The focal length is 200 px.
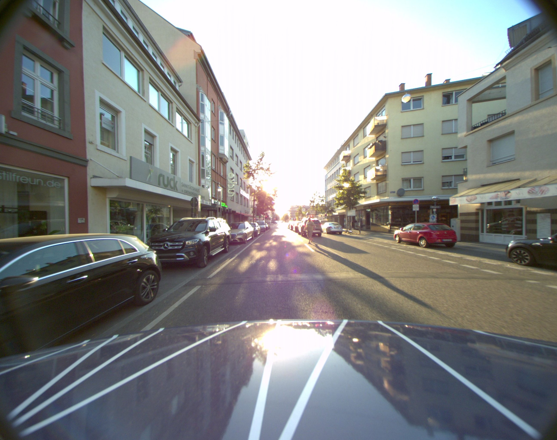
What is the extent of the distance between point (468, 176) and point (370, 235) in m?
9.85

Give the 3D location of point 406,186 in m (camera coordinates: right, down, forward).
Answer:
(14.89, -4.20, 22.88)

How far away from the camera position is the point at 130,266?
11.7ft

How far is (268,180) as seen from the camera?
2474cm

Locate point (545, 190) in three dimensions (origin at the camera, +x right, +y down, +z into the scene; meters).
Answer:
(11.69, -1.39, 8.61)

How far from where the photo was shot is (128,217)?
354 inches

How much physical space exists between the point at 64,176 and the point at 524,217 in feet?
67.8

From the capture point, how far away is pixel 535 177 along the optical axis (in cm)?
995

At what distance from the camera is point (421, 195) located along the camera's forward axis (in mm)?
22322

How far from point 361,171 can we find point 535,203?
22284 millimetres

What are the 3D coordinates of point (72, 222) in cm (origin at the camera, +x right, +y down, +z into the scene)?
(-687, 1, 650)

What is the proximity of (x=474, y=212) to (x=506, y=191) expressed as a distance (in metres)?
1.98

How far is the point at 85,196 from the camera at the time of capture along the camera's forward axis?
7.00m

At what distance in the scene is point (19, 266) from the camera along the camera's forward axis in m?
2.23

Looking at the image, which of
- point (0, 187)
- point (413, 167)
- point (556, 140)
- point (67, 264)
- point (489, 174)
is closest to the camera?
point (67, 264)

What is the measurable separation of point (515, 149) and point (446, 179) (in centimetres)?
1233

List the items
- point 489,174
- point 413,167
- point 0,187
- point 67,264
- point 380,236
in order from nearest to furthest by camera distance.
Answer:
point 67,264, point 0,187, point 489,174, point 380,236, point 413,167

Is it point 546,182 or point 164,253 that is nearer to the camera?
point 164,253

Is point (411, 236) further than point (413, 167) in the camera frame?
No

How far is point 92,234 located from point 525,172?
66.9 ft

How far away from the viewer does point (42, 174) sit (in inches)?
225

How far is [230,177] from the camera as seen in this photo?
25257mm

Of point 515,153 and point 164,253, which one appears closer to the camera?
point 164,253
